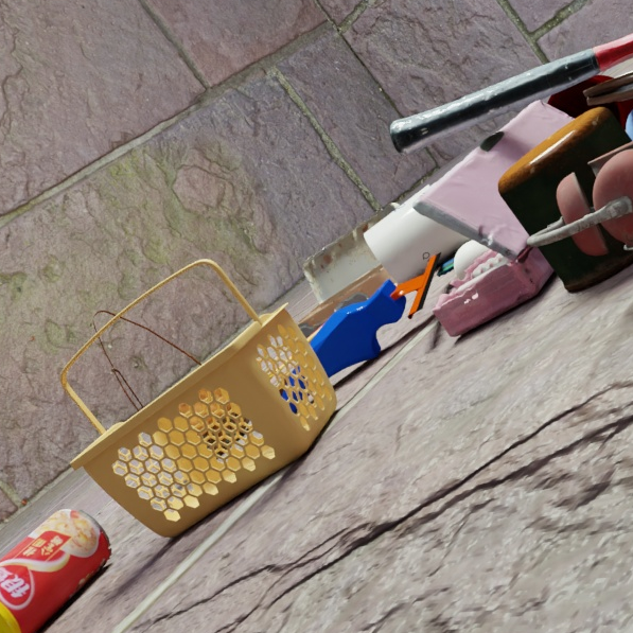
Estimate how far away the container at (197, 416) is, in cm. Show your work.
Endpoints: (73, 467), (295, 323)
Real span ≈ 21.0 cm
Span in the image = √((295 - 73)² + (467 - 323)²) = 265 px
Focal length ≈ 970 px
Depth = focal length × real span / span in the image = 970 × 21.0 / 265 = 76.9 cm
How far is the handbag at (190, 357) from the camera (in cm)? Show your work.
Endpoints: (94, 312), (205, 362)
Real span ≈ 12.6 cm
Span in the image = √((205 - 94)² + (362 - 312)²) = 122 px
Depth = focal length × real span / span in the image = 970 × 12.6 / 122 = 100.2 cm
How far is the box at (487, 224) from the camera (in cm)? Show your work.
Endpoints: (524, 108), (497, 316)
Real span ≈ 16.2 cm
Span in the image = √((524 - 497)² + (316 - 108)²) = 210 px
Depth = focal length × real span / span in the image = 970 × 16.2 / 210 = 74.8 cm
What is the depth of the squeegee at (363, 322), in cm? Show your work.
Endpoints: (307, 342), (451, 268)
Real span ≈ 14.7 cm
Span in the image = √((451 - 307)² + (342 - 268)²) = 162 px
Depth = focal length × real span / span in the image = 970 × 14.7 / 162 = 88.0 cm
